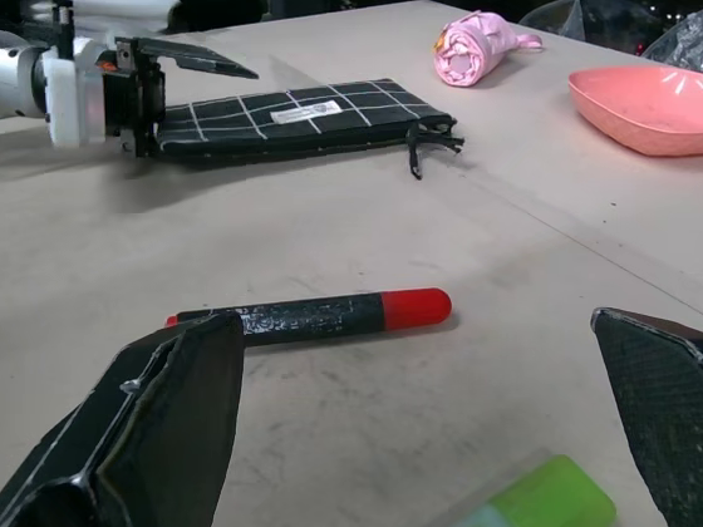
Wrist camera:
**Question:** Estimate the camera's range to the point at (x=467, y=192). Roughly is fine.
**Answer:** Around 0.33 m.

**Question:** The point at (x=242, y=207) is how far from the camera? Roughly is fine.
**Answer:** Around 0.31 m.

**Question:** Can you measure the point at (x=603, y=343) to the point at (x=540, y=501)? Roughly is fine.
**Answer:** Around 0.08 m.

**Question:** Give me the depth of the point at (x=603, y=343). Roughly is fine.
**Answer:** Around 0.10 m.

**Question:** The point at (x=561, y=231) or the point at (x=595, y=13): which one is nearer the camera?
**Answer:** The point at (x=561, y=231).

